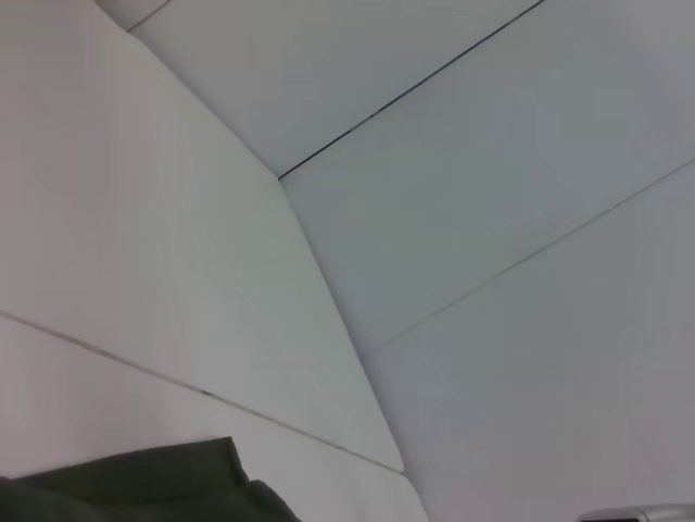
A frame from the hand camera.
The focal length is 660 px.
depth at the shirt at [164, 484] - 16.0 inches
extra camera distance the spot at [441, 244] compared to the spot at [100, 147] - 16.4 inches
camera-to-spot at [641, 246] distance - 34.7 inches
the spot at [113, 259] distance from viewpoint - 20.1 inches
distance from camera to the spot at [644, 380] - 32.6 inches
